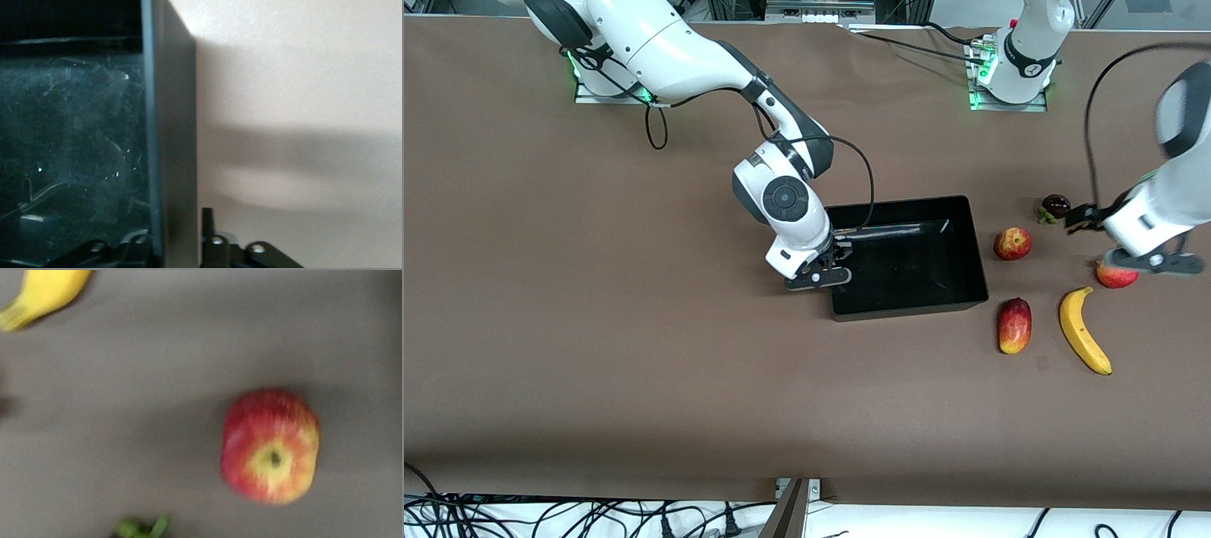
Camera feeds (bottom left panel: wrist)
Operator: How wide is the apple located at <268, 446> from the gripper's point of view? I need it in centimetres.
Robot: Maybe 6.0cm.
Operator: depth from camera for the apple located at <268, 446>
I need it in centimetres.
Robot: I'd estimate 37.0cm.
